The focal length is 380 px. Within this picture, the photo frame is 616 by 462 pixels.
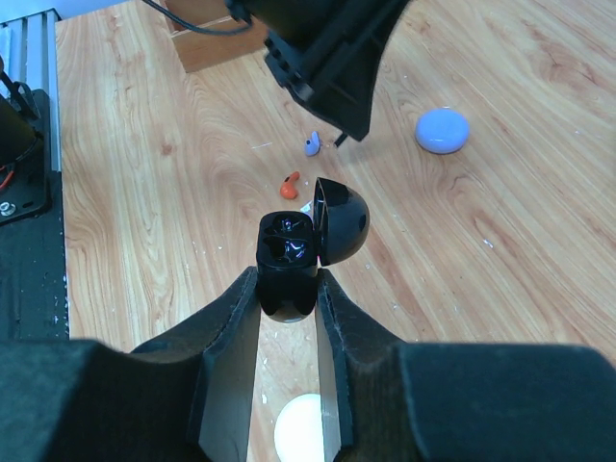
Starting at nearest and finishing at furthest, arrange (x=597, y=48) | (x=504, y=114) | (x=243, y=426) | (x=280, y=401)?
(x=243, y=426), (x=280, y=401), (x=504, y=114), (x=597, y=48)

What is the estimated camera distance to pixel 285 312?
0.413 feet

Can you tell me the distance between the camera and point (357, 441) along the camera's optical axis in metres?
0.060

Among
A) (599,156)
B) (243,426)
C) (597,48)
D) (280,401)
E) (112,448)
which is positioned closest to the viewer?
(112,448)

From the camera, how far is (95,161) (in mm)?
407

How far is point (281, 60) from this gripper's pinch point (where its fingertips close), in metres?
0.164

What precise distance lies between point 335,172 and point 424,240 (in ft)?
0.354

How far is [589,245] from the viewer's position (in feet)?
0.995

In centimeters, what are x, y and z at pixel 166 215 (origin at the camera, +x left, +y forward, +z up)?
(13.3, 36.0, 1.3)

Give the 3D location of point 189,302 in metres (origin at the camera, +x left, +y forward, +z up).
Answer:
(0.097, 0.311, -0.062)

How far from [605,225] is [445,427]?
0.370 m

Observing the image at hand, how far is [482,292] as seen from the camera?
0.292 metres

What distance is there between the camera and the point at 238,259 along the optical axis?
328mm

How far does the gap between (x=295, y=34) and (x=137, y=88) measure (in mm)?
321

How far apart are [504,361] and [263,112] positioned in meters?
0.417

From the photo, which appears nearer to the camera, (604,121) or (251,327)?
(251,327)

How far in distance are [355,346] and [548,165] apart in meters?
0.357

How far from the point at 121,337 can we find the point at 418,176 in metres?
0.296

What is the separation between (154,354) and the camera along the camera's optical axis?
6.7 centimetres

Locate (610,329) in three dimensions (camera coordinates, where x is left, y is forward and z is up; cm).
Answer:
(-22.2, 26.9, -7.3)

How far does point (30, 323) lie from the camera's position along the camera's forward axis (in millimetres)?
315

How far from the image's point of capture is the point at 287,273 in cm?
11.8

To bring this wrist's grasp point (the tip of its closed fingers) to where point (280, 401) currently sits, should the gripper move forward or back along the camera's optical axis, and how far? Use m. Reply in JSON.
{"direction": "forward", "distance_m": 0.117}

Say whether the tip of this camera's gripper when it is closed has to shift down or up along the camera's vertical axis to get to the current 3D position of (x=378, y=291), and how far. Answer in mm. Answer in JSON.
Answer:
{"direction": "down", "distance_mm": 31}

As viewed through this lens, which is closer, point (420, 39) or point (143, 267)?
point (143, 267)

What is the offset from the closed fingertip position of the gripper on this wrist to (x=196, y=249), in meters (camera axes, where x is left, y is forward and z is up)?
(0.091, 0.188, 0.000)
